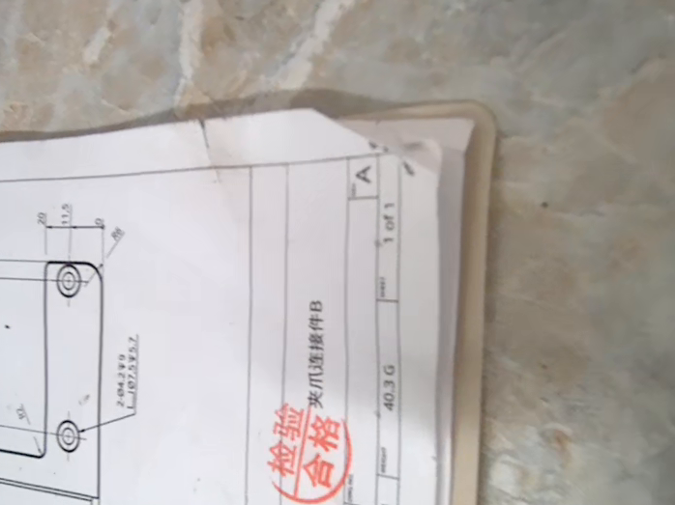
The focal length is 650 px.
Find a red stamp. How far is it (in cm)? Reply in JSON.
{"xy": [308, 465], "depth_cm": 15.2}
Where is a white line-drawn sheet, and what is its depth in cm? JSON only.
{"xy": [134, 321], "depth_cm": 17.3}
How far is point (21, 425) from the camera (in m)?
0.195
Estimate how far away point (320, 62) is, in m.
0.146
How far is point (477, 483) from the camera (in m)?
0.134
